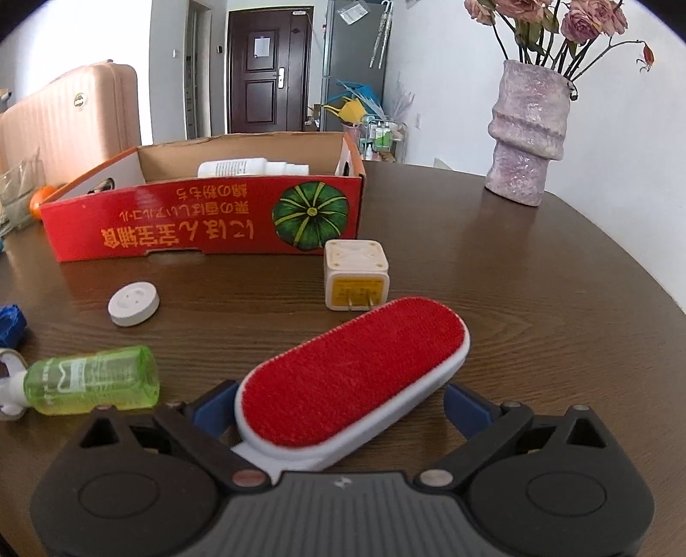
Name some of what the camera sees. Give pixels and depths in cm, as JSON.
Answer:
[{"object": "white bottle", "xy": [251, 167], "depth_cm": 23.9}, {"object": "red lint brush", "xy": [351, 370], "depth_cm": 12.8}, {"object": "white disc", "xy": [133, 303], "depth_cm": 19.1}, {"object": "red cardboard box", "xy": [206, 222], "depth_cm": 23.6}, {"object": "cream plug adapter", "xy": [354, 274], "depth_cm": 19.5}, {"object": "green bottle", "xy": [91, 379], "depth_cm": 11.8}]

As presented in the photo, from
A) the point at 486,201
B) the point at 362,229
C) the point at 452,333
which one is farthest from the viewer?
the point at 486,201

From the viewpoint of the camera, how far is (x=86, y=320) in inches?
7.31

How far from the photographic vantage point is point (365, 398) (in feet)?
0.391

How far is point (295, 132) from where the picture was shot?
39.1 centimetres

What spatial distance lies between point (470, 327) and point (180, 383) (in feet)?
0.625

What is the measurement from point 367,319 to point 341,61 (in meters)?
3.024

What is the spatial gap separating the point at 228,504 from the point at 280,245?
9.06 inches

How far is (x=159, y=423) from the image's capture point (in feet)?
0.238

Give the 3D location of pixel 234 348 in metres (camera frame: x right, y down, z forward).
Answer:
(-0.066, 0.023, 0.183)

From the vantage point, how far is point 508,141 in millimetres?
404

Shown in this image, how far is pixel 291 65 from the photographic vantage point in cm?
343.2

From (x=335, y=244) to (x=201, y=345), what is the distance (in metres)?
0.111

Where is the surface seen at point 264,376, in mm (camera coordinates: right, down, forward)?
(-32, 26, 122)

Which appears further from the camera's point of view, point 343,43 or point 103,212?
point 343,43

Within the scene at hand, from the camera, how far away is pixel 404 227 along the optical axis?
327 millimetres

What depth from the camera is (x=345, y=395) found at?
11.9 centimetres

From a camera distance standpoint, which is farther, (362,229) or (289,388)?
(362,229)
